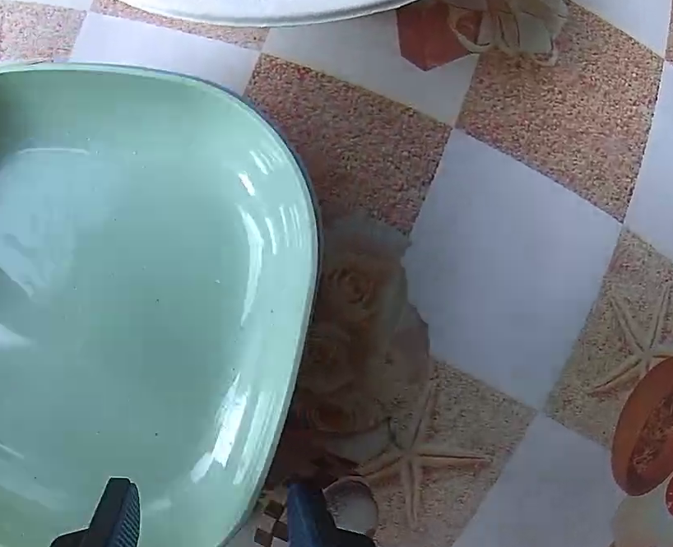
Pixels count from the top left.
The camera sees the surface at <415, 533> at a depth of 12.8 centimetres.
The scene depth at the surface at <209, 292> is 12.2 centimetres.
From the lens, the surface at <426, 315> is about 12.4 centimetres away.
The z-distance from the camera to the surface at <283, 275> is 11.4 centimetres.
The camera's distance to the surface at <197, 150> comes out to 11.6 centimetres.
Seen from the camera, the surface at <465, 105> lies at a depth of 11.9 centimetres.
